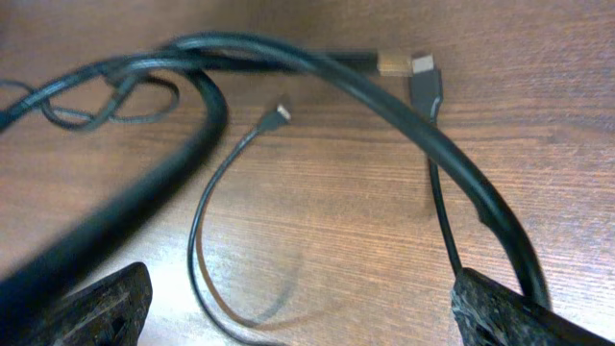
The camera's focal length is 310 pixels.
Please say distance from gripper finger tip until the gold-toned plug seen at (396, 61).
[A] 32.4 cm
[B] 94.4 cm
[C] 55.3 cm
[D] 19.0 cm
D
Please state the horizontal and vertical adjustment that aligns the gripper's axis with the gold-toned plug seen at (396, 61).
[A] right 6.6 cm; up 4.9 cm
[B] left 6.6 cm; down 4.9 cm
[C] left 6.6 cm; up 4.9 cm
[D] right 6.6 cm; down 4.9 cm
A
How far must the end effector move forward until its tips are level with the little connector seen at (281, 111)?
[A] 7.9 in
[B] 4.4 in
A
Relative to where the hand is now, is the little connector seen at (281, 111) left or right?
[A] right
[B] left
B
